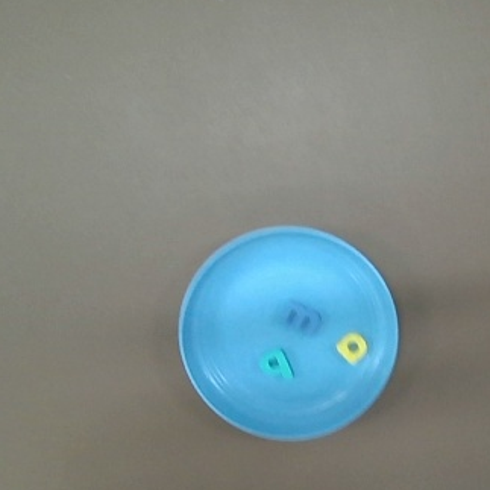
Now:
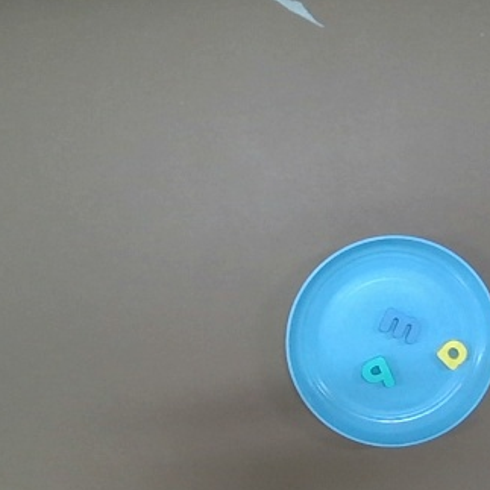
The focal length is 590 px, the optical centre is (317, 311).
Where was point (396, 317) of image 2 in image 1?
[294, 309]
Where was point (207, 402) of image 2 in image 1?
[103, 390]
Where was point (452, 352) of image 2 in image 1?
[352, 345]
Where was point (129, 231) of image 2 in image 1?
[17, 213]
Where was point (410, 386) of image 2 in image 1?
[309, 378]
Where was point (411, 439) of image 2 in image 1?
[307, 432]
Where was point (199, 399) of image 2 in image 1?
[95, 387]
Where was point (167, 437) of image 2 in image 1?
[63, 424]
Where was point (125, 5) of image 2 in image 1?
out of view
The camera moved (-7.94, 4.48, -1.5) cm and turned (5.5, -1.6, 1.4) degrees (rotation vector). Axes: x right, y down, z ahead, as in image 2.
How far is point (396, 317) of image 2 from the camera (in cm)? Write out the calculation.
Match in image 1: (294, 309)
Lens distortion: small
Without the rotation = (294, 309) rotated by (-5.5, 1.6, -1.4) degrees = (311, 366)
Parallax in x = 311 - 396 = -85 px
Pixels from centre = 311 - 317 = -6 px
Depth = (focal length · move right - pixels from centre · move ahead) / parallax = (590 · (-7.94) - (-6) · (-1.5)) / (-85) = (-4684.6 - 9) / (-85) = -4693.6 / (-85) = 55.2 cm
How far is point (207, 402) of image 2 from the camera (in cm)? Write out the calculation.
Match in image 1: (103, 390)
Lens distortion: small
Without the rotation = (103, 390) rotated by (-5.5, 1.6, -1.4) degrees = (120, 453)
Parallax in x = 120 - 207 = -87 px
Pixels from centre = 120 - 317 = -197 px
Depth = (focal length · move right - pixels from centre · move ahead) / parallax = (590 · (-7.94) - (-197) · (-1.5)) / (-87) = (-4684.6 - 295.5) / (-87) = -4980.1 / (-87) = 57.2 cm
